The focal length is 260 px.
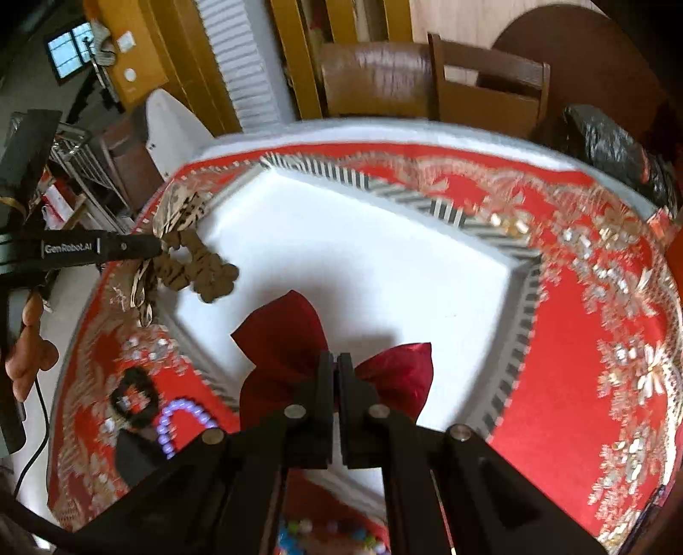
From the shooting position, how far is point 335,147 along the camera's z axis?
0.35m

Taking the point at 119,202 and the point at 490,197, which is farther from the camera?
the point at 119,202

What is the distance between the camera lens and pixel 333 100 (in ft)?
2.31

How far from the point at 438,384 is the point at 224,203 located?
291mm

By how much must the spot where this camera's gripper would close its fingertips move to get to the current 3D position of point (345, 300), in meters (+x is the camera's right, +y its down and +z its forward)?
(0.011, -0.029, 0.083)

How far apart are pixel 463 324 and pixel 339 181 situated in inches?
7.57

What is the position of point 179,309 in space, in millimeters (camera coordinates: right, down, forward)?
(-154, 18, 235)

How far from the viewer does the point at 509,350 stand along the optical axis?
5.87 inches

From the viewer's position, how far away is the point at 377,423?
0.235 feet

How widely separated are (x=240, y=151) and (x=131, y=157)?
2.303 feet

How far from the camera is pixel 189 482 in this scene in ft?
0.15

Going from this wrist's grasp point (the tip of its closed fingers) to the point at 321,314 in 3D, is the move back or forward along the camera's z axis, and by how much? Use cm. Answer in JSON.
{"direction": "forward", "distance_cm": 7.9}

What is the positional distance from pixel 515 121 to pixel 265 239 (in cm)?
81.6

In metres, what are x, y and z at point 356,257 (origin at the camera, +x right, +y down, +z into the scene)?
(0.024, -0.031, 0.232)

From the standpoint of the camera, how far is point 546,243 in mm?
212

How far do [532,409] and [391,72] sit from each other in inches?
34.13

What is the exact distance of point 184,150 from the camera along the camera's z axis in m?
0.66

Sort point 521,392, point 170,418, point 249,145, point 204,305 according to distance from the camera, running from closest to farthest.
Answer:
point 521,392
point 170,418
point 204,305
point 249,145

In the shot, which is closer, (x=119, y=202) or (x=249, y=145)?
(x=249, y=145)

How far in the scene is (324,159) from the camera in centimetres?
33.6

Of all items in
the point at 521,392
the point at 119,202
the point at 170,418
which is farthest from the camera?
the point at 119,202

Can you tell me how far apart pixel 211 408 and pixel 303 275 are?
14.0 centimetres

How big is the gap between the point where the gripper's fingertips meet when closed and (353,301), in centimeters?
8.8

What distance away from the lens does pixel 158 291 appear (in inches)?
8.75

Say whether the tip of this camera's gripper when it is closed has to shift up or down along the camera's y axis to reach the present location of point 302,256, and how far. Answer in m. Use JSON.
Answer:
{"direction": "up", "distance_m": 0.069}

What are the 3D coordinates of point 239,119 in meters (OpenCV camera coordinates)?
(-0.377, -0.720, 0.874)
